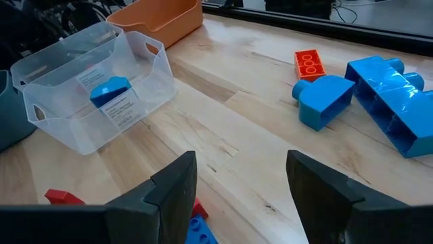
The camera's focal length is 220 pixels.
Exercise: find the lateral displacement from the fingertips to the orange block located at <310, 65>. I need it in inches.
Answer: Right 4.6 inches
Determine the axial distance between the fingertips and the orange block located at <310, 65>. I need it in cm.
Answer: 22.7 centimetres
